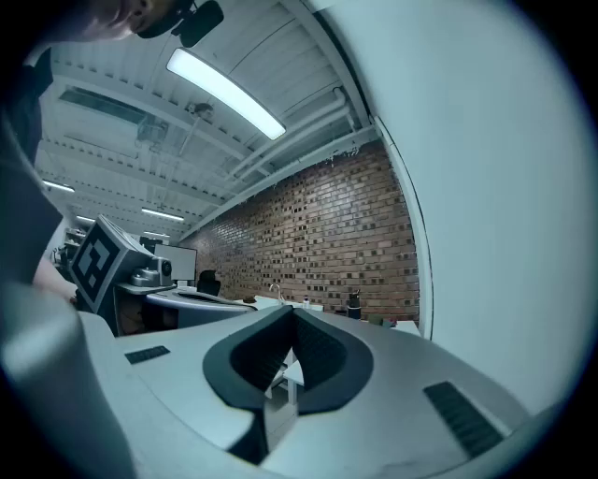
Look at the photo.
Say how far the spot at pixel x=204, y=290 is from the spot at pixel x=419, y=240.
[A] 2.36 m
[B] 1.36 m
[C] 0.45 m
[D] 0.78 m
A
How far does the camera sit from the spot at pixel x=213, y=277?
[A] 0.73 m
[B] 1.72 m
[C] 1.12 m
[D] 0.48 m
B
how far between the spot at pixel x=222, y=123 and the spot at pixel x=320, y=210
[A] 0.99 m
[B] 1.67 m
B
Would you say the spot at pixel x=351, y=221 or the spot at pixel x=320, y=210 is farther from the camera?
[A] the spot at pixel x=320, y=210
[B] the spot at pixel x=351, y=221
A
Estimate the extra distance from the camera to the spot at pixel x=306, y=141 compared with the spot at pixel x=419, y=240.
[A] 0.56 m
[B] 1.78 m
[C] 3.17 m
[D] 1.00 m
D
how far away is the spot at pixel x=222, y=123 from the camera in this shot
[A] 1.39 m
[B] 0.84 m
A
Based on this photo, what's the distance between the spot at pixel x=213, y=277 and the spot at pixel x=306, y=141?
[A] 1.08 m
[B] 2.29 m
B
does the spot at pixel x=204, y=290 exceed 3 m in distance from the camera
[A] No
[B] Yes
A
